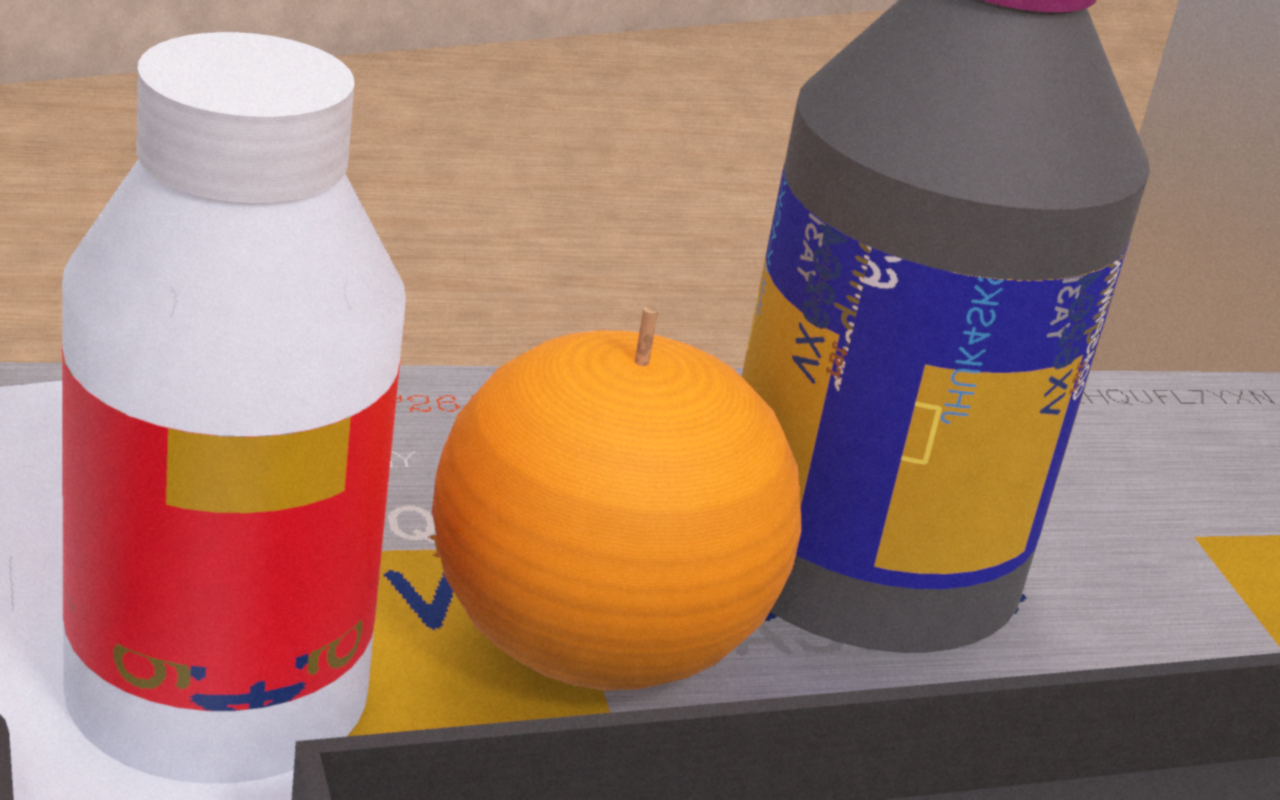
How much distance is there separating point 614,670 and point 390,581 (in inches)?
2.34

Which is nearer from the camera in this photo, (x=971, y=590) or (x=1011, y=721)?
(x=1011, y=721)

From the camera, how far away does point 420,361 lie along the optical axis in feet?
7.439

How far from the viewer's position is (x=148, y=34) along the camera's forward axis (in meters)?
2.825

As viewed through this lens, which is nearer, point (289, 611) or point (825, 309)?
point (289, 611)

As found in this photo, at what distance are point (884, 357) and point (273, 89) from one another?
0.119 m

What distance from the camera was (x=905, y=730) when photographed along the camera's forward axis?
0.324m

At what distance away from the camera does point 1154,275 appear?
1807mm

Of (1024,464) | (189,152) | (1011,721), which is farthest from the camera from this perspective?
(1024,464)

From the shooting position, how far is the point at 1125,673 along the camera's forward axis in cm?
33.5

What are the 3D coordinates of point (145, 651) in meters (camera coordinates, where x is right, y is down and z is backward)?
(-0.075, 0.038, -0.304)

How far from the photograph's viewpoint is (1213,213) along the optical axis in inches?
67.43

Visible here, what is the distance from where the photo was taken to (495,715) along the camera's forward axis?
341 mm

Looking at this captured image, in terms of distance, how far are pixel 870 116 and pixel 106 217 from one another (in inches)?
4.98

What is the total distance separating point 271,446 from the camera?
0.936ft

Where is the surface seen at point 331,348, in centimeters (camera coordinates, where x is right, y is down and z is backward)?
(-4.4, -0.7, -28.3)

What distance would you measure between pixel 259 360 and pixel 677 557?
77 mm
